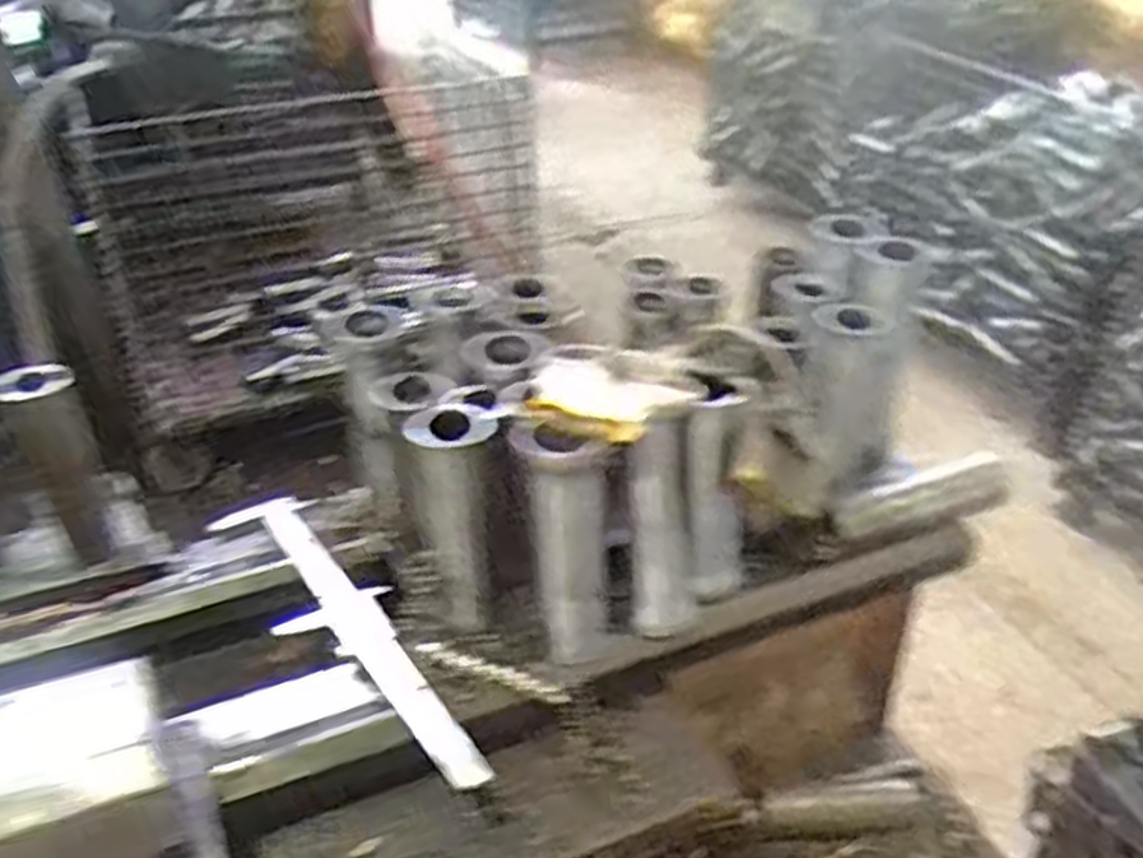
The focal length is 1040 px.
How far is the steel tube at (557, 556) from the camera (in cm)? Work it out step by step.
Edges: (530, 421), (571, 664)
Actual size ≈ 18.2 cm
Apparent size = sqrt((571 - 530)^2 + (664 - 421)^2) = 246 px
Distance = focal length * actual size / apparent size = 1040 * 18.2 / 246 = 76.9 cm
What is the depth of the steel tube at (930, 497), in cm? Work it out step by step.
Edges: (831, 518), (1004, 467)
Actual size ≈ 16.1 cm
Apparent size = sqrt((1004 - 831)^2 + (518 - 467)^2) = 180 px
Distance = focal length * actual size / apparent size = 1040 * 16.1 / 180 = 93.0 cm
